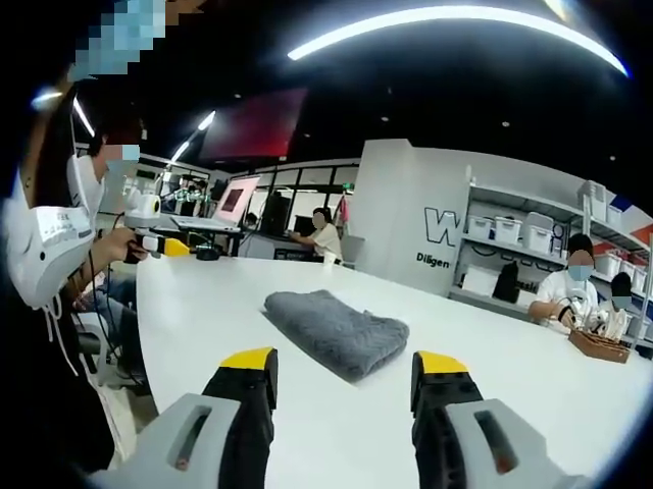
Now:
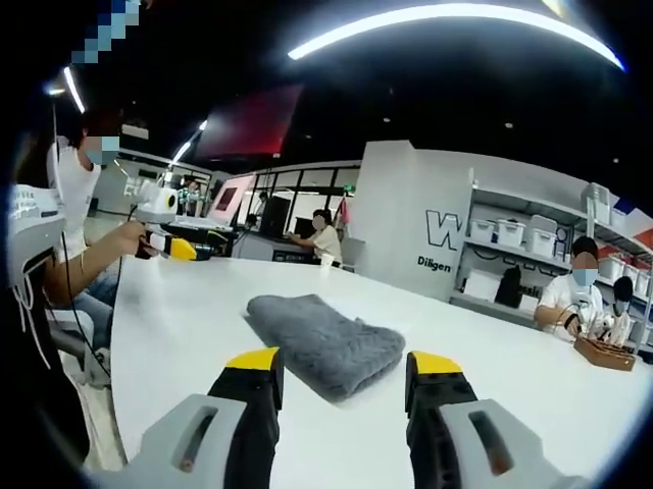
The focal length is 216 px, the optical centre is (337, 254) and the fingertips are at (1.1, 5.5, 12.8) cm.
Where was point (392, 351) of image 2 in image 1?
[398, 338]
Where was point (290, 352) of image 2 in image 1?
[310, 341]
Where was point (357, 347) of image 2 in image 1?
[369, 335]
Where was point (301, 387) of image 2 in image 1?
[321, 370]
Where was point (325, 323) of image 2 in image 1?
[338, 315]
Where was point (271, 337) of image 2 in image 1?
[291, 329]
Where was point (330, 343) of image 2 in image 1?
[344, 332]
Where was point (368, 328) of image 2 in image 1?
[376, 319]
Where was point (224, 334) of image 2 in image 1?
[242, 329]
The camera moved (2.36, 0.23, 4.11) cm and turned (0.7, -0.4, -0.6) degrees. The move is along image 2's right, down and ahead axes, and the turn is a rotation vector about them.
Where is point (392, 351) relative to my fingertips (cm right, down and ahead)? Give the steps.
Same point in image 1: (398, 338)
Lens distortion: small
With the camera's turn undone = (398, 338) rotated by (-0.7, 0.4, 0.6) degrees = (399, 342)
Parallax in y = 342 - 351 = -9 px, too small to triangulate
Depth by eye ≈ 30.0 cm
Right of the camera ≈ 8.3 cm
Down from the camera ≈ 14.8 cm
From the fingertips = (right, down, depth) - fingertips = (8.3, 14.8, 30.0) - (1.1, 5.5, 12.8) = (7.2, 9.3, 17.2) cm
Between the fingers? no
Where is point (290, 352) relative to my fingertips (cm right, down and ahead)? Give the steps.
Same point in image 1: (310, 341)
Lens distortion: too large to triangulate
Depth by eye ≈ 27.1 cm
Right of the camera ≈ -6.5 cm
Down from the camera ≈ 13.6 cm
From the fingertips = (right, down, depth) - fingertips = (-6.5, 13.6, 27.1) - (1.1, 5.5, 12.8) = (-7.6, 8.1, 14.3) cm
Between the fingers? no
